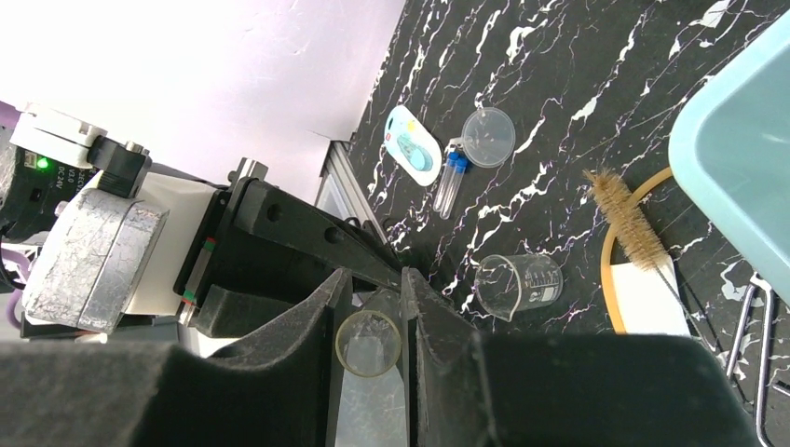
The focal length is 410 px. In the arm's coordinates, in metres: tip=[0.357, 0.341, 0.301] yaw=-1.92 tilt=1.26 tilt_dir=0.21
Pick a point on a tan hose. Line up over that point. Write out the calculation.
Tan hose: pixel (607, 283)
Spot straight below the gripper: (703, 262)
Gap right in the image ≈ -0.071 m
Gap up in the image ≈ -0.019 m
Image right, in the arm's axes = (cos(yaw), sin(yaw)) = (cos(-1.92), sin(-1.92)) = (-0.342, -0.940)
Image up, in the arm's axes = (-sin(yaw), cos(yaw)) = (0.940, -0.342)
Move = gap right * image right + gap up * image up = -0.071 * (-0.342, -0.940) + (-0.019) * (0.940, -0.342) = (0.006, 0.073) m
Target = tip + move = (0.357, 0.341) + (0.006, 0.073) = (0.363, 0.414) m
Distance to move = sqrt(0.006^2 + 0.073^2) = 0.073 m
Lined up before moving (within 0.02 m)? 0.073 >= 0.02, so no
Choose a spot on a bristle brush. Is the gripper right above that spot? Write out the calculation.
Bristle brush: pixel (646, 253)
Spot straight below the gripper: (703, 262)
Gap right in the image ≈ -0.030 m
Gap up in the image ≈ 0.007 m
Image right, in the arm's axes = (cos(yaw), sin(yaw)) = (cos(-1.92), sin(-1.92)) = (-0.342, -0.940)
Image up, in the arm's axes = (-sin(yaw), cos(yaw)) = (0.940, -0.342)
Move = gap right * image right + gap up * image up = -0.030 * (-0.342, -0.940) + 0.007 * (0.940, -0.342) = (0.017, 0.026) m
Target = tip + move = (0.357, 0.341) + (0.017, 0.026) = (0.374, 0.367) m
Distance to move = sqrt(0.017^2 + 0.026^2) = 0.031 m
Lined up (within 0.02 m)? 0.031 >= 0.02, so no
